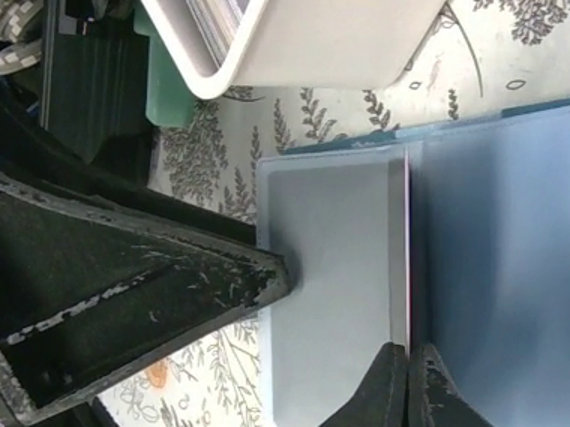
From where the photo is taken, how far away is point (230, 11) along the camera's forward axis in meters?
0.177

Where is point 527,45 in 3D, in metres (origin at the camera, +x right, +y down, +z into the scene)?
(0.063, -0.044, 0.165)

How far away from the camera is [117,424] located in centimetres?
39.4

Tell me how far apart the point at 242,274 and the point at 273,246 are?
16 millimetres

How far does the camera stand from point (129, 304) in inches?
8.02

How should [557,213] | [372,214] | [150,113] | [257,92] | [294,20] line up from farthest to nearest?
[150,113] > [257,92] > [372,214] > [294,20] > [557,213]

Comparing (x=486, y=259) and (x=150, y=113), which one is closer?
(x=486, y=259)

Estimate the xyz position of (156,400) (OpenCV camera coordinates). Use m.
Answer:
(-0.065, 0.098, 0.348)

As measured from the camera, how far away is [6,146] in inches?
9.10

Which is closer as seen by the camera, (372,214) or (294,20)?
(294,20)

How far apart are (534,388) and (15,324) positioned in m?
0.143

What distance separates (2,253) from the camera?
0.197 m

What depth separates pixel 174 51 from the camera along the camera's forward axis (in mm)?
191

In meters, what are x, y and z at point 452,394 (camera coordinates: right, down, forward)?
(0.028, 0.030, 0.103)

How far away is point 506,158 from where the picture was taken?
158mm

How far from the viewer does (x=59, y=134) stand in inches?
12.38

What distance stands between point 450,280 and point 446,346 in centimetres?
1.9

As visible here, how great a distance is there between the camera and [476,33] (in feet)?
0.586

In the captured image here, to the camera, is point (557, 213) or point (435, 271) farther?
point (435, 271)

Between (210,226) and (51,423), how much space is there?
251 millimetres

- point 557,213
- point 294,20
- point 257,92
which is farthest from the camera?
point 257,92

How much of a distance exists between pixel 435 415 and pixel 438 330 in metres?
0.085

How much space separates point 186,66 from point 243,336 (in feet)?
0.427
